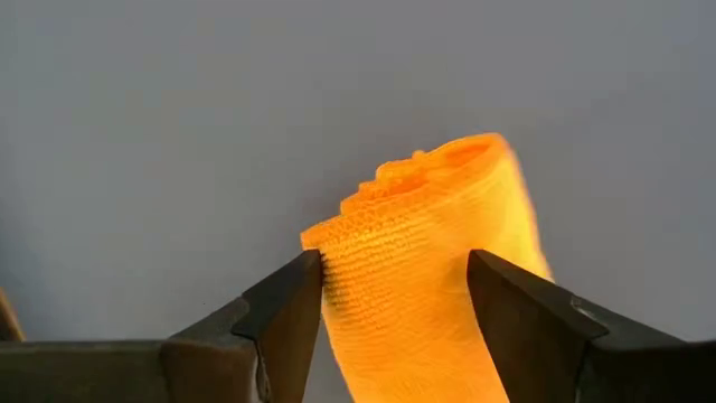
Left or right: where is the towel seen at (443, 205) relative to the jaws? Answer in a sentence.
Horizontally, the towel seen at (443, 205) is offset from the gripper to the right.
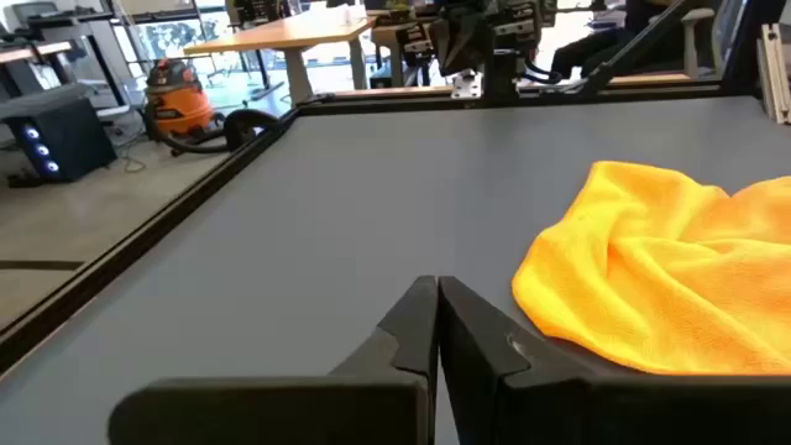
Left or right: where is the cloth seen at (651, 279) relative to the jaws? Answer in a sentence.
Horizontally, the cloth seen at (651, 279) is offset from the gripper to the right.
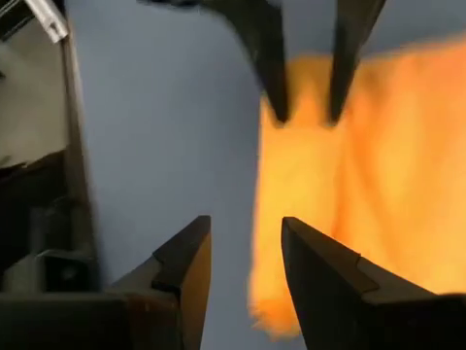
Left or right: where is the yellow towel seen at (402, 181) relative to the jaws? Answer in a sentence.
Horizontally, the yellow towel seen at (402, 181) is offset from the gripper to the right.
